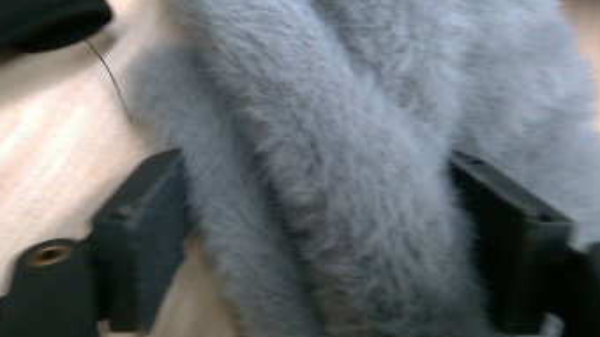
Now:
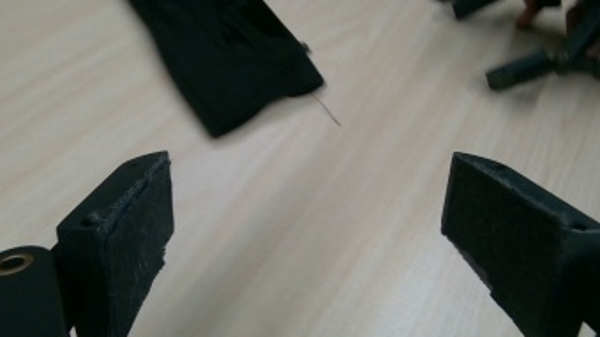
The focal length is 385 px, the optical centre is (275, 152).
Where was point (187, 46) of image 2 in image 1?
out of view
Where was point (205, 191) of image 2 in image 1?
out of view
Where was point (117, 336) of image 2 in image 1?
on the gripper
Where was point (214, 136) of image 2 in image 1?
out of view
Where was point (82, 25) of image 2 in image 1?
out of view
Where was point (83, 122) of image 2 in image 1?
out of view
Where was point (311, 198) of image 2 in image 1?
hidden
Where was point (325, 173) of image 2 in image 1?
hidden
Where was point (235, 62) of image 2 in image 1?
out of view
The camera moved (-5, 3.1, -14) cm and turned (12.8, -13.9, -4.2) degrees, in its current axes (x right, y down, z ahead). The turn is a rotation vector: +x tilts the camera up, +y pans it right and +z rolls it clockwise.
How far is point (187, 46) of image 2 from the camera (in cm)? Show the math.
Same point in image 1: out of view, so can't triangulate
Depth ≈ 25.4 cm
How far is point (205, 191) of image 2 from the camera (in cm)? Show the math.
Same point in image 1: out of view, so can't triangulate
Depth ≈ 22.1 cm
